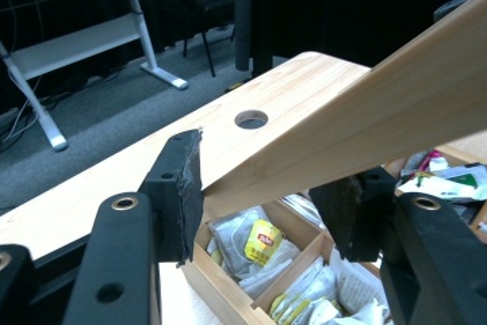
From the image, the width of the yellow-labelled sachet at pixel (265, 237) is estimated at 24mm.
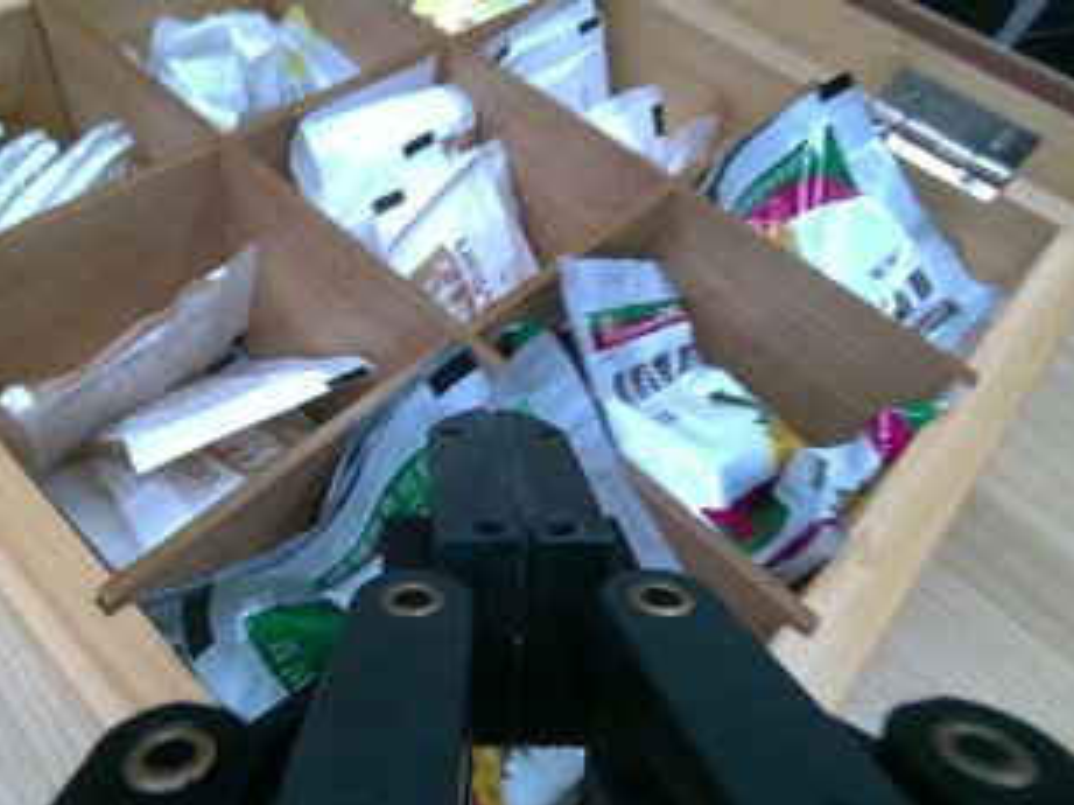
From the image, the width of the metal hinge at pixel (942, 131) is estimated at 20mm.
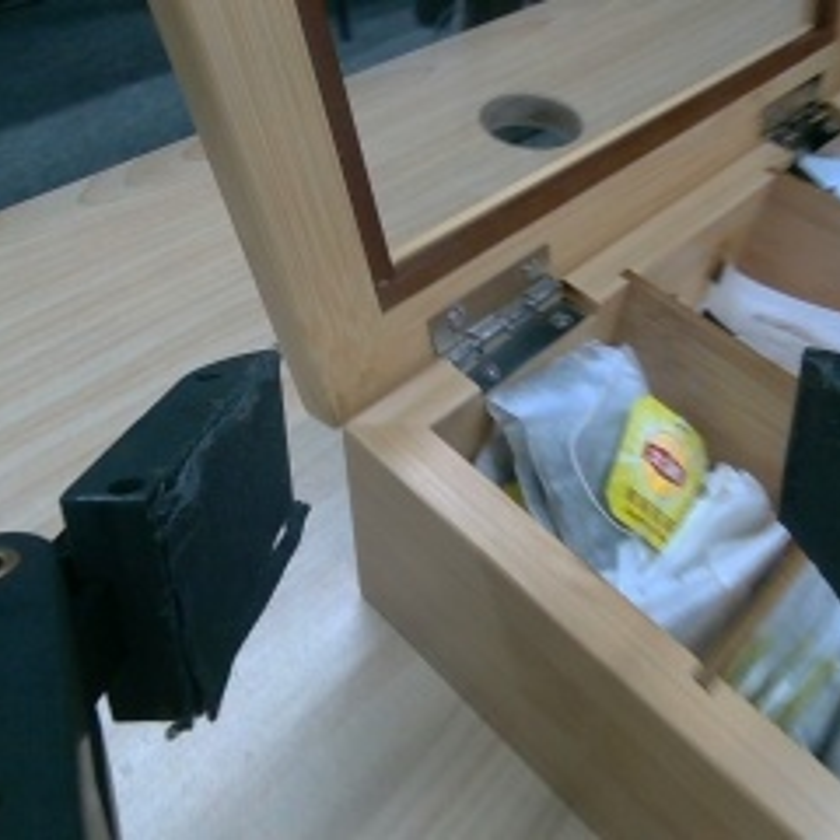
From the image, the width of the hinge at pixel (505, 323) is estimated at 19mm.
